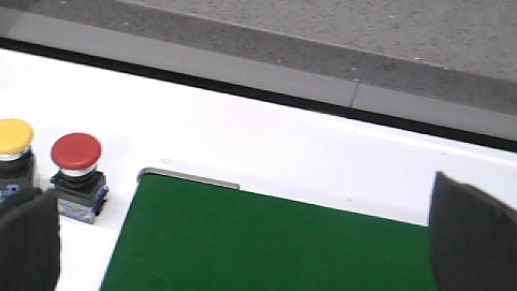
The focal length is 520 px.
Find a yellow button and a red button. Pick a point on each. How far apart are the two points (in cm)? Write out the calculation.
Yellow button: at (5, 136), depth ≈ 41.9 cm
Red button: at (75, 150), depth ≈ 41.8 cm
Gap in the image plane ≈ 5.6 cm
Depth gap = 41.9 - 41.8 = 0.1 cm
Total distance = √(gap in the image plane² + depth gap²) = √(5.6² + 0.1²) = 5.6 cm
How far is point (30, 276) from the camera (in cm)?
9.4
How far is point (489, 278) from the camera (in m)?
0.09
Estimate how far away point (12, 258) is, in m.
0.09
